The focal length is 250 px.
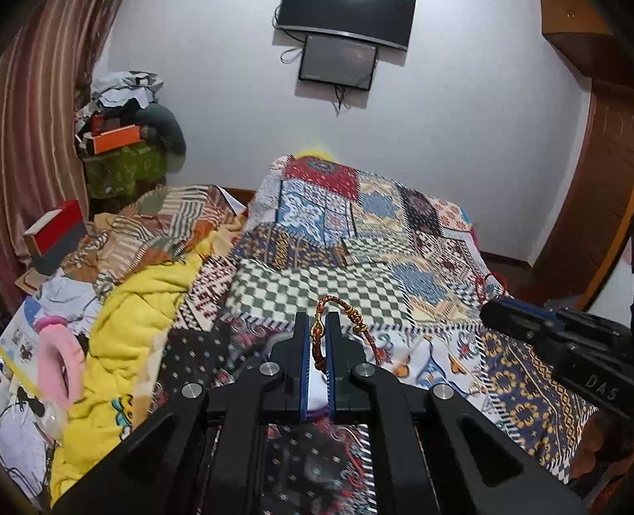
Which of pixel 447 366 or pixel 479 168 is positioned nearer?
pixel 447 366

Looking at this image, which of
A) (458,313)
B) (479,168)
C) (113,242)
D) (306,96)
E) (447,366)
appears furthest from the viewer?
(479,168)

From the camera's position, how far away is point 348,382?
0.244ft

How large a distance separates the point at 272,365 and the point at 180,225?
0.888 metres

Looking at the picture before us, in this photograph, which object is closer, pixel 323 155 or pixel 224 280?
pixel 224 280

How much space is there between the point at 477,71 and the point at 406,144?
74.8cm

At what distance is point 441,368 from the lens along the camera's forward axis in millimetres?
284

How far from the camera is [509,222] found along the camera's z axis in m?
1.613

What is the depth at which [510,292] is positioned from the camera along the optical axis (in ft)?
4.943

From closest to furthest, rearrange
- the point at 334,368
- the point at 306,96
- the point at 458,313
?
1. the point at 334,368
2. the point at 458,313
3. the point at 306,96

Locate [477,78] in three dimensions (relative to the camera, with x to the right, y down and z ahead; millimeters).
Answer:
(1005, -1125, 1040)

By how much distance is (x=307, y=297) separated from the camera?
0.348 m

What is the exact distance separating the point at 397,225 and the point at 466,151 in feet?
3.795

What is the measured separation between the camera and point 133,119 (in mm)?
945

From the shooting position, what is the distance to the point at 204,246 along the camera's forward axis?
1.890 ft

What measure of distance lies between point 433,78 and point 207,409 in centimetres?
167.7

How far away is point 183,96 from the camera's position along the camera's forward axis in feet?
3.877

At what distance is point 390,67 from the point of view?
1089mm

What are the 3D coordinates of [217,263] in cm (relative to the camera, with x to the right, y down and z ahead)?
(-16.6, 1.0, 39.7)

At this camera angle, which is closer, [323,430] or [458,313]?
[323,430]

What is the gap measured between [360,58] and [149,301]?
141.7 cm

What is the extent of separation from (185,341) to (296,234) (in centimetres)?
35.5

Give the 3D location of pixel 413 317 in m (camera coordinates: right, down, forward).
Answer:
(0.140, 0.088, 0.340)
